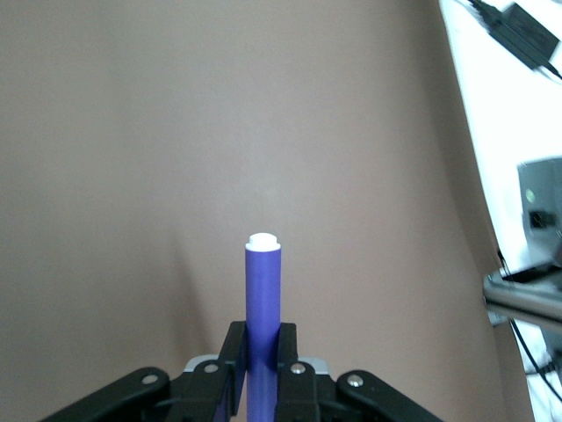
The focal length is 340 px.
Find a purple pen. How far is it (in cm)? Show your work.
Position in the image: (262, 250)
Edge pixels: (248, 327), (278, 327)
Apparent span = 278 − 248 = 30 px
Real span ≈ 1.3 cm
Distance = focal length × real span / apparent span = 340 × 1.3 / 30 = 14.7 cm
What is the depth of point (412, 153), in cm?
49.3
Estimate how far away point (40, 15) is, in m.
0.399
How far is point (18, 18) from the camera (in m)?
0.394
